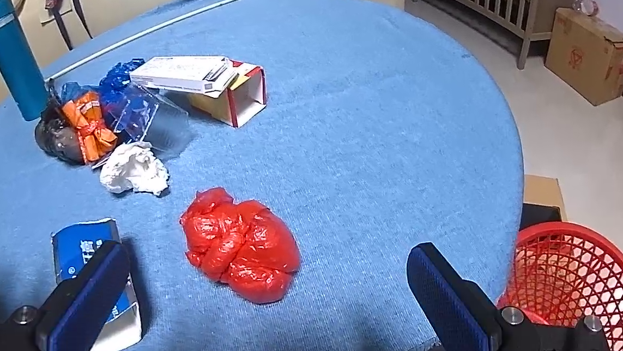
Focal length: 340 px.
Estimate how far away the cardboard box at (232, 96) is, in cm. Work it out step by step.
Physical span: about 7.3 cm
Opposite edges: (209, 114), (264, 74)
Span in the image = sqrt((264 - 209)^2 + (114 - 74)^2) = 68 px
Depth = focal length * physical span / span in the image = 340 * 7.3 / 68 = 36.5 cm
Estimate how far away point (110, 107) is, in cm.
32.5
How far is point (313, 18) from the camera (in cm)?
56.8
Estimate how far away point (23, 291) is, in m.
0.213
